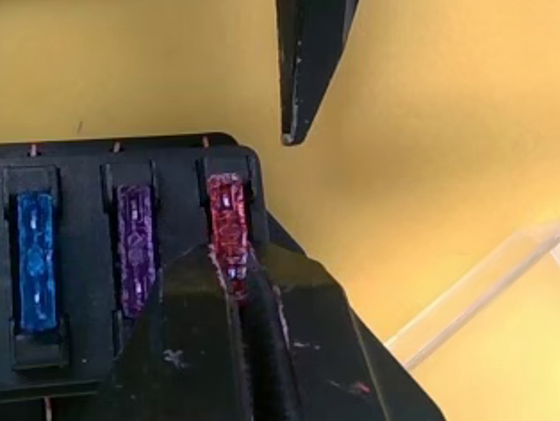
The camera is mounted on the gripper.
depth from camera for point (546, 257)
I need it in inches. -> 5.9
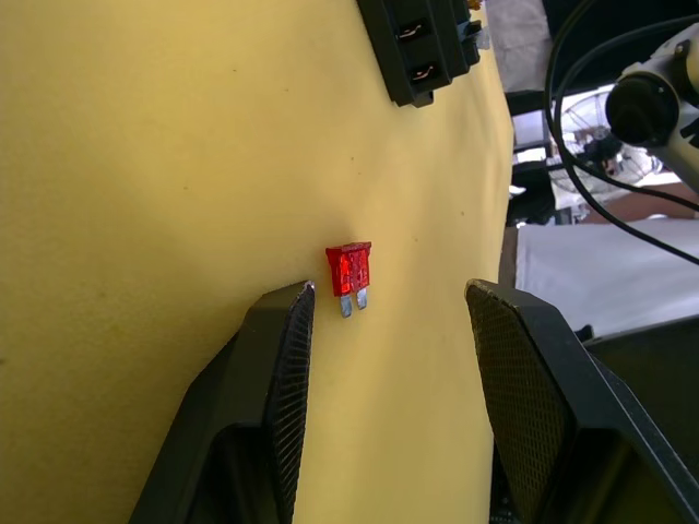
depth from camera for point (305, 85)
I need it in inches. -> 4.5
